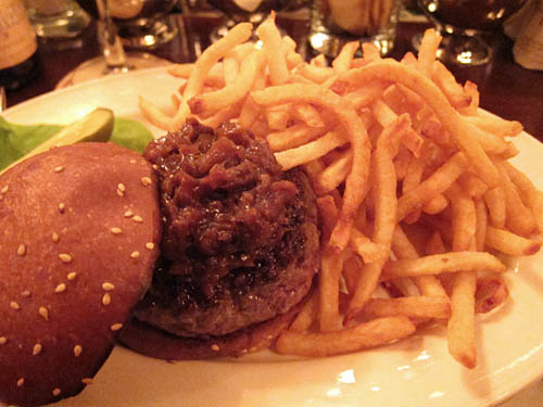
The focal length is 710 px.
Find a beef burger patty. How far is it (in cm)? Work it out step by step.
Position in the image: (228, 234)
Edges: (222, 354), (232, 124)
Apparent size = √((232 − 222)² + (354 − 124)²) = 230 px
True size ≈ 10.2 cm
Depth = focal length × true size ÷ apparent size = 710 × 10.2 ÷ 230 = 31.5 cm
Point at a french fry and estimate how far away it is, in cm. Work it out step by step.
Position in the image: (380, 213)
Edges: (348, 321), (400, 117)
Apparent size = √((400 − 348)² + (321 − 117)²) = 211 px
True size ≈ 9.6 cm
Depth = focal length × true size ÷ apparent size = 710 × 9.6 ÷ 211 = 32.3 cm
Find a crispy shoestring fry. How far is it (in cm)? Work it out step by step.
Position in the image: (354, 138)
Edges: (306, 86), (348, 242)
Apparent size = √((348 − 306)² + (242 − 86)²) = 162 px
True size ≈ 7.5 cm
Depth = focal length × true size ÷ apparent size = 710 × 7.5 ÷ 162 = 32.9 cm
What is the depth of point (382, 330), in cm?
31.2
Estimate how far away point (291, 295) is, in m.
0.321
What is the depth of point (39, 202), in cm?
28.5
